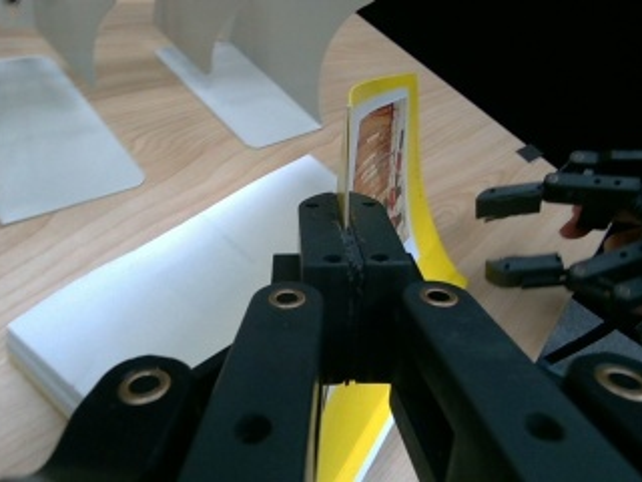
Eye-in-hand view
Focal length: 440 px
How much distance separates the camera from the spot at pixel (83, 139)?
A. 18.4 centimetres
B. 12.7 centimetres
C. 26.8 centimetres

C

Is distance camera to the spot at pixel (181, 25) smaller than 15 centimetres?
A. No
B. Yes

A

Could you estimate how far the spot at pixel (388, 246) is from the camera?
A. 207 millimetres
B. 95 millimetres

B

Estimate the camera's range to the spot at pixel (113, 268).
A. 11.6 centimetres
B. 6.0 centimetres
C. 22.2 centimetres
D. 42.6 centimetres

C

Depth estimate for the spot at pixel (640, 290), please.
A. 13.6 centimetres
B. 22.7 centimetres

B

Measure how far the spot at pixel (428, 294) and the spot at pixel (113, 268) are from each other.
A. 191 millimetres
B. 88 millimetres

A

